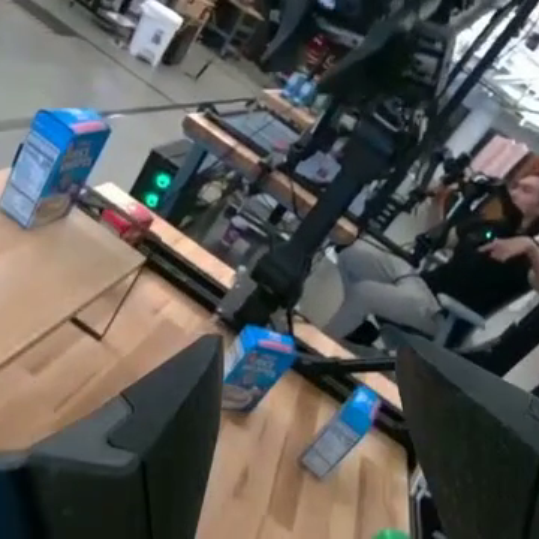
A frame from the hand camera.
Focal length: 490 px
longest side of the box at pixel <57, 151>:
13.2cm
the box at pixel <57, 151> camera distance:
46.5cm
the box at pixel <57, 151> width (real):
7.8cm
